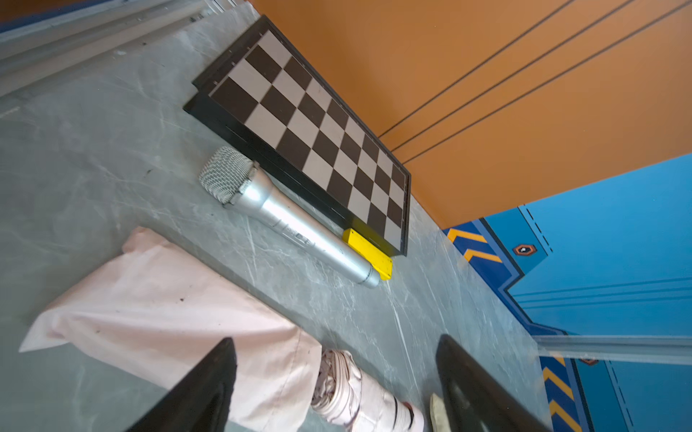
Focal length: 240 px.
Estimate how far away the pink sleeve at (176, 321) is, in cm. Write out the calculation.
Actual span ~ 18.1 cm
Edges: (72, 286), (318, 370)
Apparent span = sqrt((318 - 72)**2 + (370 - 286)**2) = 260 px
Distance from the camera = focal length * actual span / apparent span = 240 * 18.1 / 260 = 16.7 cm
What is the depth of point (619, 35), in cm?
28.5
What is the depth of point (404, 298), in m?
0.383
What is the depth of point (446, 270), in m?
0.507
